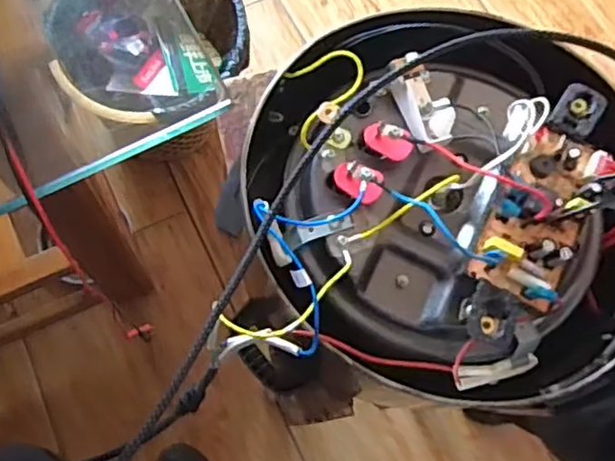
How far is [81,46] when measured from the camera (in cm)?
78.5

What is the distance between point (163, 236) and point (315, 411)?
49.4 centimetres

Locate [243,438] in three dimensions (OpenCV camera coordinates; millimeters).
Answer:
(-98, 285, 889)

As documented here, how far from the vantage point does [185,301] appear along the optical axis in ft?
3.07

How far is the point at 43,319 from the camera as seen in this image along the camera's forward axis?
84.1 cm

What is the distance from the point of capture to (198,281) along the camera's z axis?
3.120ft

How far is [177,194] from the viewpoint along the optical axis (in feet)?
3.23

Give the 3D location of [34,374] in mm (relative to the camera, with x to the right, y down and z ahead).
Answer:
(-396, 207, 862)

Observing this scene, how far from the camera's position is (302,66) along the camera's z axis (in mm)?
457

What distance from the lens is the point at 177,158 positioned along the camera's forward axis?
997 millimetres

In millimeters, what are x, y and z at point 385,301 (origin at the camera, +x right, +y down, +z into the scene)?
(45, 45, 430)

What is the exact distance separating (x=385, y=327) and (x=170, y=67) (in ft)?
1.77

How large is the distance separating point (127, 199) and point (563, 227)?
2.289ft

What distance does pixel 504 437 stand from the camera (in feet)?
3.04

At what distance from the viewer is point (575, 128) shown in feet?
1.40

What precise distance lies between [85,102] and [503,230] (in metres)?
0.54
